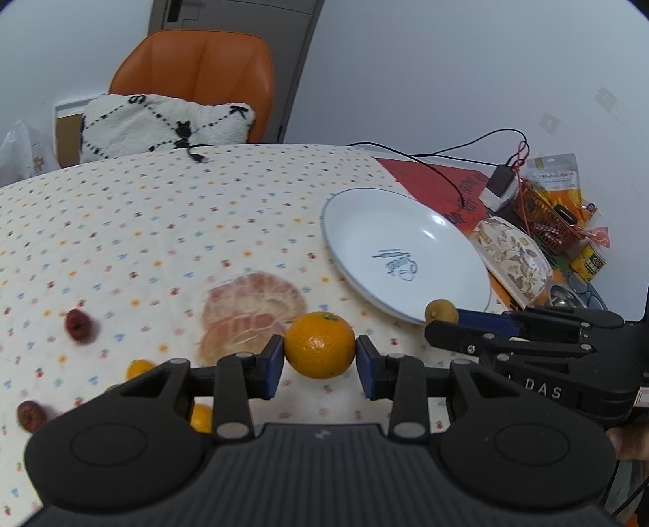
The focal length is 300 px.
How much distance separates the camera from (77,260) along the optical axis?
0.724ft

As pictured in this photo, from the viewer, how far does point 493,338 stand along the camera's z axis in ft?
0.501

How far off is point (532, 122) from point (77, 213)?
101.5cm

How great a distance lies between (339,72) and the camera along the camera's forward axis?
4.090 feet

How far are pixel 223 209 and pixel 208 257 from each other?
0.079 metres

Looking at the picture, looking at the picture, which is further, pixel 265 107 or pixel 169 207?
pixel 265 107

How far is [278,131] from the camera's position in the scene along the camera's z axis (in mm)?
1768

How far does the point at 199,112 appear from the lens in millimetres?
654

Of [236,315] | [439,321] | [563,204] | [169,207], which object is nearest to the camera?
[439,321]

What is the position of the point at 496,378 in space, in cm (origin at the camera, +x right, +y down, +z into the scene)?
(5.6, 3.4, 8.0)

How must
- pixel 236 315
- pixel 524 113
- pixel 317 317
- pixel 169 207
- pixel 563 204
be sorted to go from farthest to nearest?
pixel 524 113, pixel 563 204, pixel 169 207, pixel 236 315, pixel 317 317

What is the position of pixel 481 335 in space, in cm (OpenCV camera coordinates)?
(9.7, 3.9, 16.2)

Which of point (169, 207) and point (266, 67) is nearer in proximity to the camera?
point (169, 207)

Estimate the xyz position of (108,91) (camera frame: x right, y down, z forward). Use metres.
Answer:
(-0.580, -0.486, 0.554)

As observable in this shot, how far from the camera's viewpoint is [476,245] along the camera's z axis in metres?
0.415

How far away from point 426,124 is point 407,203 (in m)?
0.756

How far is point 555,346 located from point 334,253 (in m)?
0.191

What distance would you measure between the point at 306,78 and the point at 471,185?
1.303 m

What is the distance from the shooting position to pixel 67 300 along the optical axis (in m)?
0.192

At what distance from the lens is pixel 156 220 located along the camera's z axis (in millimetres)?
285

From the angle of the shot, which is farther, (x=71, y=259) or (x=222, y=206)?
(x=222, y=206)

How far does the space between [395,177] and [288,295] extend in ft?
1.206

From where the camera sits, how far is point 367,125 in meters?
1.190
